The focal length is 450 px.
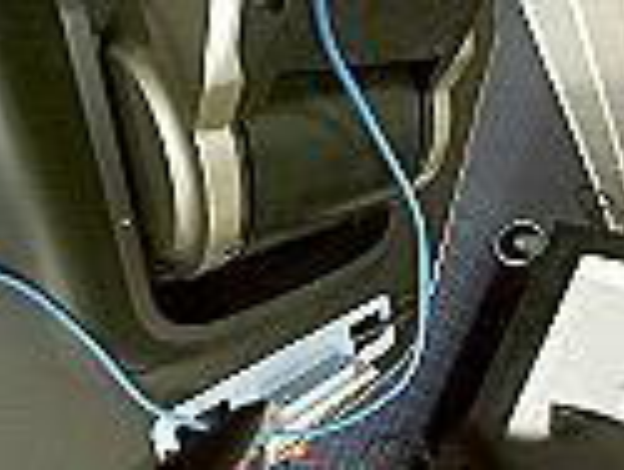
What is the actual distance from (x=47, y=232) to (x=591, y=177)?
187.3cm

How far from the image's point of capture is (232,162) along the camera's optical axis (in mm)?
185

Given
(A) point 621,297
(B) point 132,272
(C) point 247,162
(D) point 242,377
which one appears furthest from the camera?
(A) point 621,297

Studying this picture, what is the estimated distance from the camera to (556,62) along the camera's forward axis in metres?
1.218

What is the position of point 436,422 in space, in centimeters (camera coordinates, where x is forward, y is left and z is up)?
(125.4, -35.7, -53.5)

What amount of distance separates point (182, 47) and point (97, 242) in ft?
0.364

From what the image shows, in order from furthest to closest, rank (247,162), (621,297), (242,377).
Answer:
(621,297) > (242,377) > (247,162)

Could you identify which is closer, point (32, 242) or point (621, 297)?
point (32, 242)

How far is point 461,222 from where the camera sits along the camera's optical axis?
3.717 ft

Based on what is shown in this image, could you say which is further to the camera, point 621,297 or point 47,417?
point 621,297

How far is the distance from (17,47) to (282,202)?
5.28 inches

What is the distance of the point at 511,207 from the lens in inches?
50.78

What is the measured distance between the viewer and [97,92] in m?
0.199

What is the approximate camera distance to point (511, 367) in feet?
3.433

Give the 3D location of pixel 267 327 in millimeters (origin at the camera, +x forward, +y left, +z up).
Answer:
(319, 32, -66)

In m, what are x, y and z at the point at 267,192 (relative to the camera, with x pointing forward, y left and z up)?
(0.200, 0.020, 0.019)

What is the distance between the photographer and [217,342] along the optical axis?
0.961 feet

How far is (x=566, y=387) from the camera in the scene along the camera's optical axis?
3.165ft

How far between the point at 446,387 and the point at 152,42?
4.155 feet

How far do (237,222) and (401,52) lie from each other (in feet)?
0.360

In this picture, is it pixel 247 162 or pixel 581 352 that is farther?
pixel 581 352

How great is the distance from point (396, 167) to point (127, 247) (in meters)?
0.139

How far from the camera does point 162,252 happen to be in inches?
8.63
